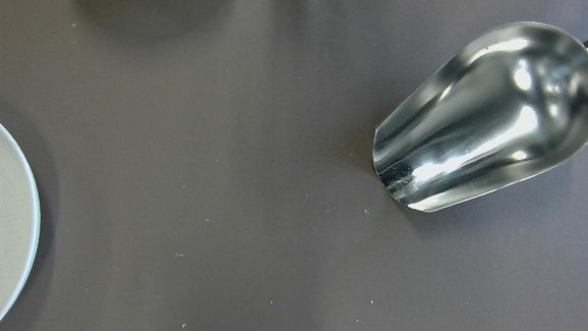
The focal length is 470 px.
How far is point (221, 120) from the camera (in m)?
0.352
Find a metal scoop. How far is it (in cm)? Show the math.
Pixel: (489, 118)
Opposite edges: (479, 37), (531, 177)
Apparent span = √((531 - 479)² + (177 - 37)²) = 149 px
True span ≈ 9.7 cm
Depth = focal length × true span / apparent span = 470 × 9.7 / 149 = 30.6 cm
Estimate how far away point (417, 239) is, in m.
0.332
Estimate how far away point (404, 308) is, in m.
0.327
